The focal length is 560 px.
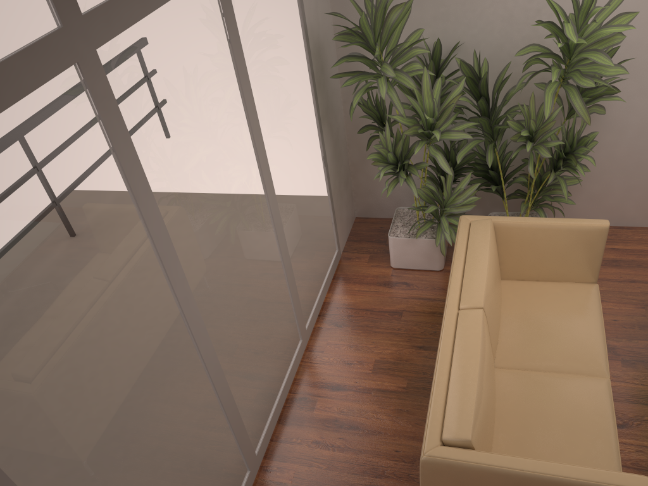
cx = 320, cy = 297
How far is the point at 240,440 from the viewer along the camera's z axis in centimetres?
298

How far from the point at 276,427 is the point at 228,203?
1.52 meters

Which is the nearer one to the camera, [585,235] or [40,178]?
[40,178]

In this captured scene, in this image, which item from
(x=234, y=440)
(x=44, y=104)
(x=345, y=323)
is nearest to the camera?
(x=44, y=104)

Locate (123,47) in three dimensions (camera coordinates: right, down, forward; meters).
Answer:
(-0.65, -0.83, 1.85)

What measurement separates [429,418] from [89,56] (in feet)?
6.17

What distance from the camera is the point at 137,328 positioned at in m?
2.04

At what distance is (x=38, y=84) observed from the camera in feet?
5.00

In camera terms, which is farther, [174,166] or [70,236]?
[174,166]

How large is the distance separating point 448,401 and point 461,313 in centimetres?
56

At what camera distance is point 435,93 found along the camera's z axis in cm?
343

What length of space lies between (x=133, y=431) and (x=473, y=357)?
1.52 meters

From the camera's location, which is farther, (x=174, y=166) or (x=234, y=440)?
(x=234, y=440)

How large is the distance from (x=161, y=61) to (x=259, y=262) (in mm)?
1244

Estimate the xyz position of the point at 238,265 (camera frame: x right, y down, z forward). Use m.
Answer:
(-0.41, -0.16, 2.82)

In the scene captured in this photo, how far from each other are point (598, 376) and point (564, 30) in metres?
1.81

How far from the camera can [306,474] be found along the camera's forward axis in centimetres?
322

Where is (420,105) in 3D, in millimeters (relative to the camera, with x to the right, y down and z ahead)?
(607, -1156, 3365)

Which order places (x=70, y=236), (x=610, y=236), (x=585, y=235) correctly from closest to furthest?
(x=70, y=236) → (x=585, y=235) → (x=610, y=236)

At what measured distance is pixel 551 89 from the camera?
315 centimetres

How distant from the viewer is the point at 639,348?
3.54 metres

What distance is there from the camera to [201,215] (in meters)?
2.43

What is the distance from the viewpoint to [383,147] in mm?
3681
